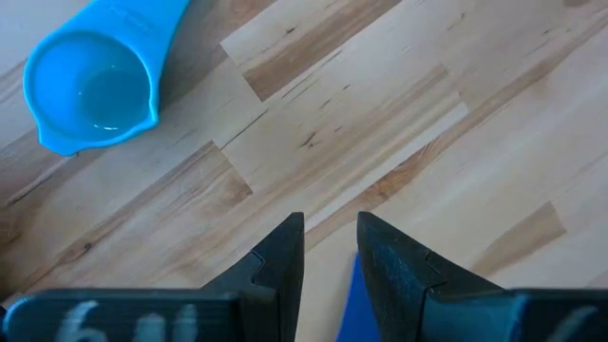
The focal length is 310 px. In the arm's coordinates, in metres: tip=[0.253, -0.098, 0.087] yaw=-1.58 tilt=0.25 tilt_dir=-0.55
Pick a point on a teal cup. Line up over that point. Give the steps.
Teal cup: at (90, 85)
Going straight down, the gripper lands at: (301, 182)
Gap right in the image ≈ -0.126 m
Gap up in the image ≈ 0.061 m
Image right, in the arm's axes = (cos(yaw), sin(yaw)) = (cos(-1.58), sin(-1.58)) = (-0.009, -1.000)
Image up, in the arm's axes = (-sin(yaw), cos(yaw)) = (1.000, -0.009)
Move = gap right × image right + gap up × image up = -0.126 × (-0.009, -1.000) + 0.061 × (1.000, -0.009) = (0.062, 0.125) m
Goal = tip + move = (0.253, -0.098) + (0.062, 0.125) = (0.315, 0.027) m
Length of the move = √(0.062² + 0.125²) = 0.140 m
Lined up before the move (within 0.02 m)? 0.140 ≥ 0.02, so no
